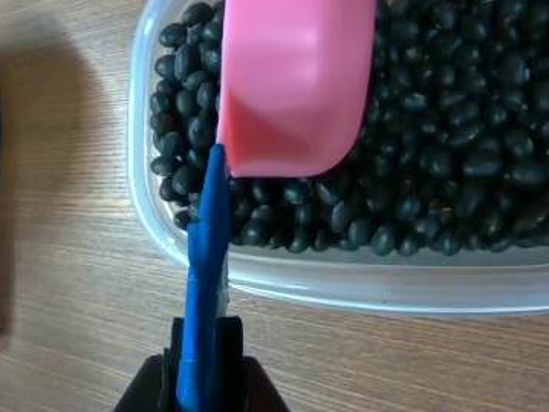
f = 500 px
I want the one farther from the camera, the spot at pixel <29, 134> or the spot at pixel <421, 219>.
the spot at pixel <29, 134>
Camera distance of the spot at pixel <64, 63>? (Unit: m)
0.292 m
The spot at pixel <237, 132> — depth? (Unit: m)
0.129 m
